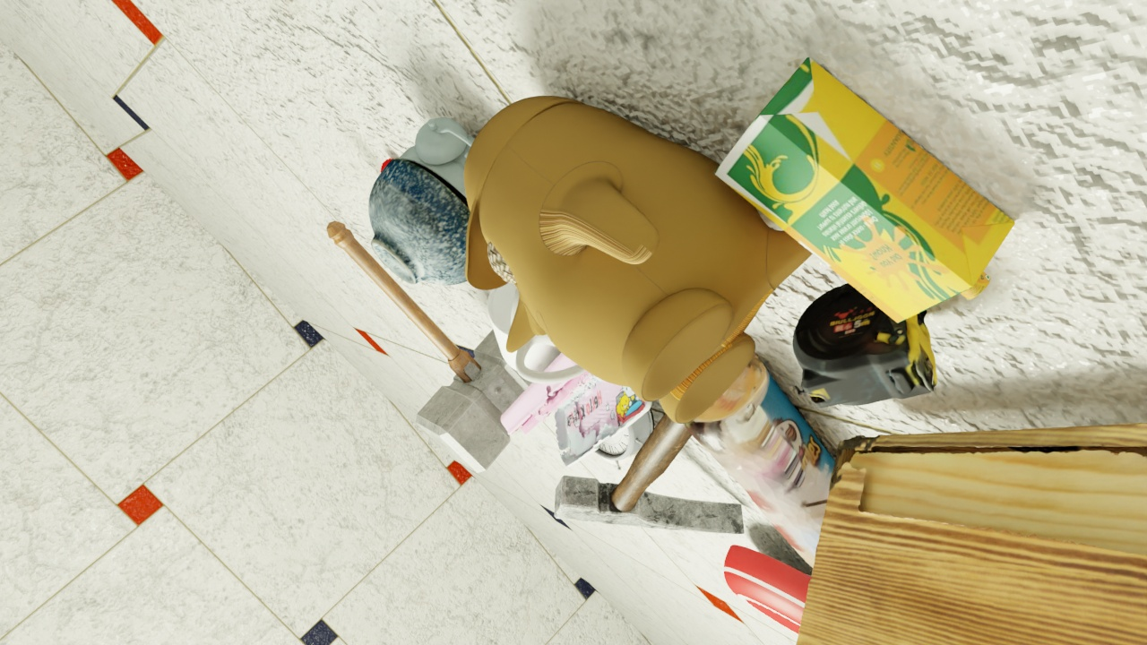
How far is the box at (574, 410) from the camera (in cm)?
80.3
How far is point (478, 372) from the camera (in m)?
0.88
